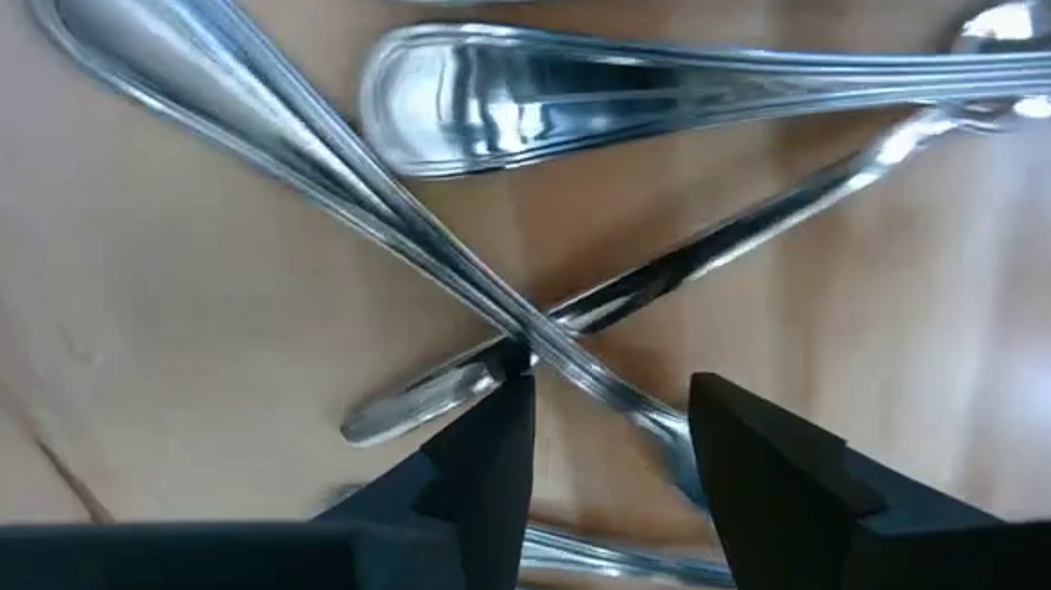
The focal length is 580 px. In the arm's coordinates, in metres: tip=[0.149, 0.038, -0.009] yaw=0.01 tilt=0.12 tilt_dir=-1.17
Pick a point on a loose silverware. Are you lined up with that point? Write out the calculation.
Loose silverware: pixel (581, 321)
Spot straight below the gripper: (615, 389)
Error right in the picture ≈ -0.007 m
Error up in the picture ≈ 0.015 m
Picture right, in the arm's axes = (cos(yaw), sin(yaw)) = (cos(0.01), sin(0.01)) = (1.000, 0.010)
Picture up, in the arm's axes = (-sin(yaw), cos(yaw)) = (-0.010, 1.000)
Move = error right * picture right + error up * picture up = -0.007 * (1.000, 0.010) + 0.015 * (-0.010, 1.000) = (-0.007, 0.015) m
Target = tip + move = (0.149, 0.038) + (-0.007, 0.015) = (0.142, 0.053) m
Distance to move = sqrt((-0.007)^2 + 0.015^2) = 0.017 m
Lined up (within 0.02 m)? 0.017 < 0.02, so yes
